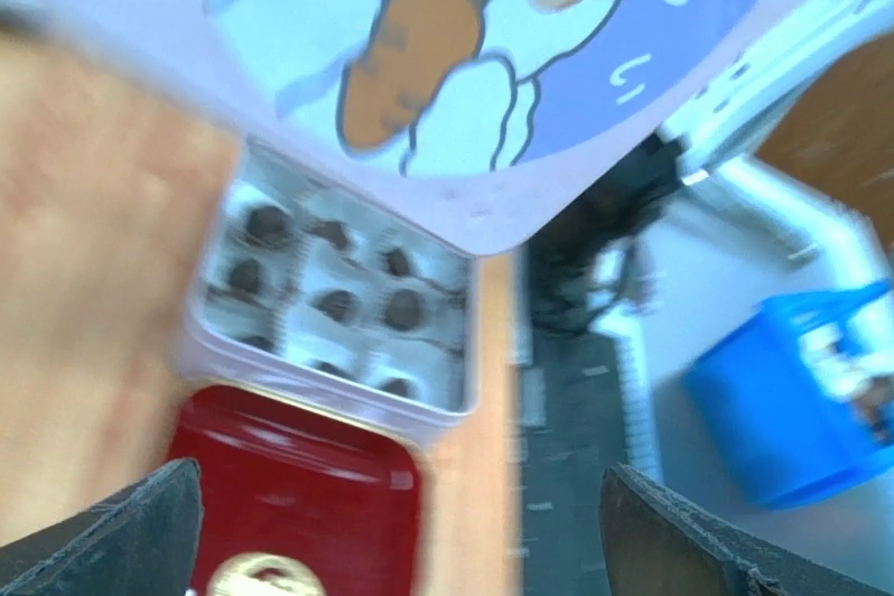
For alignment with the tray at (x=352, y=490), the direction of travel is left.
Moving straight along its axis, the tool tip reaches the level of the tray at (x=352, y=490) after 16.5 cm.
